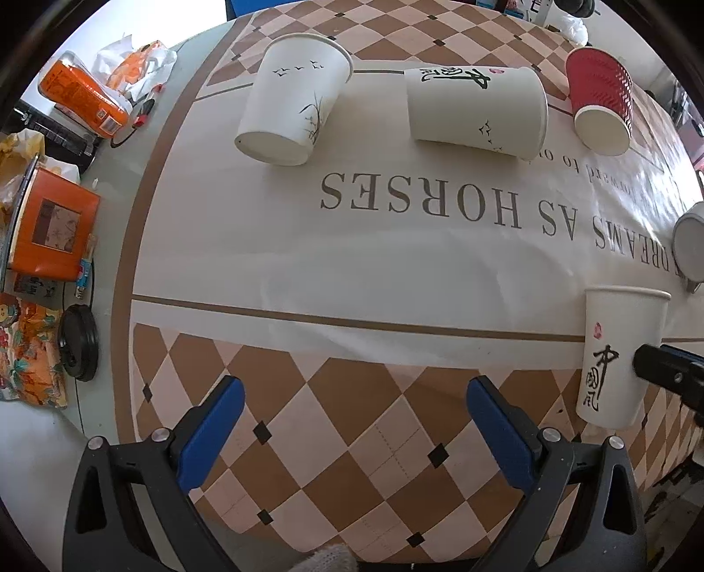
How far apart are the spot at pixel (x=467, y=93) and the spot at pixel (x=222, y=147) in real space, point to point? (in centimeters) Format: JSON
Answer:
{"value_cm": 20.0}
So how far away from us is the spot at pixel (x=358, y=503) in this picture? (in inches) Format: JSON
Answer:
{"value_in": 6.0}
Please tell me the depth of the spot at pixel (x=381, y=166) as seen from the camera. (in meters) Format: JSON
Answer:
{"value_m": 0.175}
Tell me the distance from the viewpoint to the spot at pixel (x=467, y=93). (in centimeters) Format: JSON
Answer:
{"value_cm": 11.6}
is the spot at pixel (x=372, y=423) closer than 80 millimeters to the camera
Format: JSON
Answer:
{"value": false}
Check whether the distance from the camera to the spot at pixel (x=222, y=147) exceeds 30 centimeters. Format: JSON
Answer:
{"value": false}
